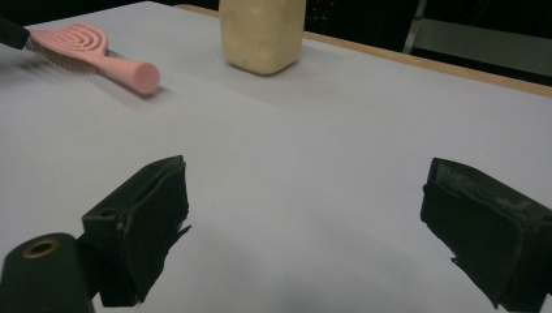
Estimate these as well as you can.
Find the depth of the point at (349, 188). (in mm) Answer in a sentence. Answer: The point at (349, 188) is at a depth of 208mm.
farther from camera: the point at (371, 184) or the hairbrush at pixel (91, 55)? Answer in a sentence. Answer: Of the pair the point at (371, 184) and the hairbrush at pixel (91, 55), the one farther out is the hairbrush at pixel (91, 55).
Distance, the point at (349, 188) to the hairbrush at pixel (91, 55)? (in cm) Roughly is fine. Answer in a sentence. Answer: Between the point at (349, 188) and the hairbrush at pixel (91, 55), the distance is 32cm.
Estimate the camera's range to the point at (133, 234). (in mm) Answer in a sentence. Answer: The point at (133, 234) is at a depth of 61mm.
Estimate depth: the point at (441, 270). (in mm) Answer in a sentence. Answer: The z-distance from the camera to the point at (441, 270) is 161mm.
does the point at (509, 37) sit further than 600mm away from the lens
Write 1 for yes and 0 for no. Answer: 1
